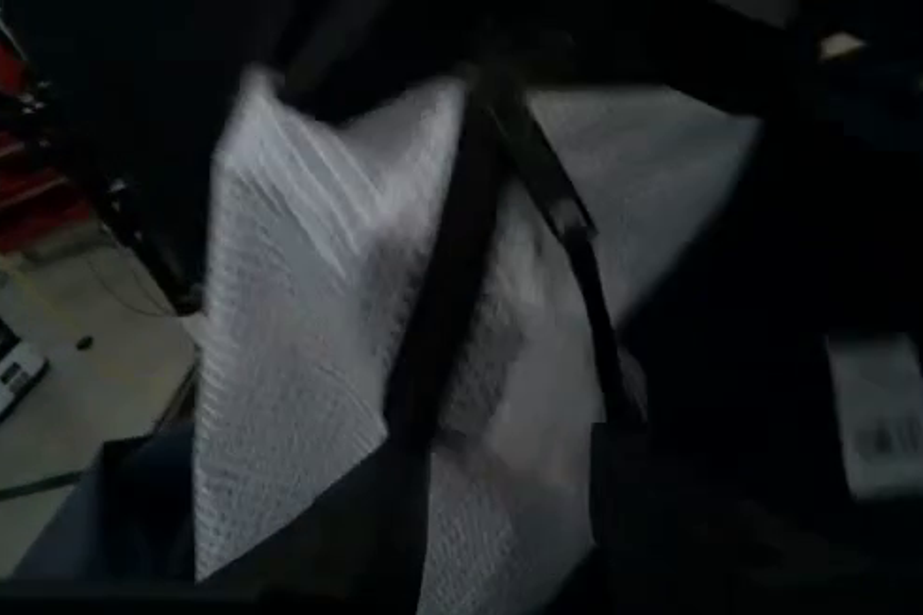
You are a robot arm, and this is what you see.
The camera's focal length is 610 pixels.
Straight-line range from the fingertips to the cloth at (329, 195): 57 mm.
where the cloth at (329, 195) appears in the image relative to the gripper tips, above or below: Above.
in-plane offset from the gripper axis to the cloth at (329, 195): 31 mm to the left / 43 mm up.
